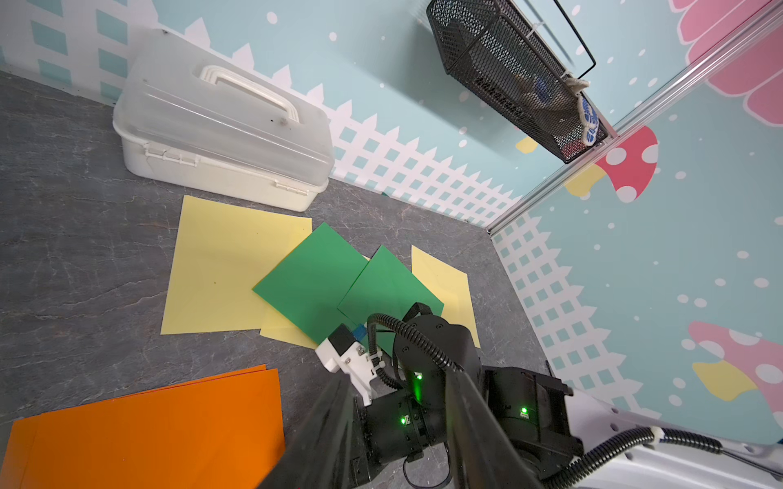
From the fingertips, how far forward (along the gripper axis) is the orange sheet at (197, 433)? approx. 10.0 cm
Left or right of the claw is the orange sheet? left
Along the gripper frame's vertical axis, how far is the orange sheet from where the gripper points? down by 20.2 cm
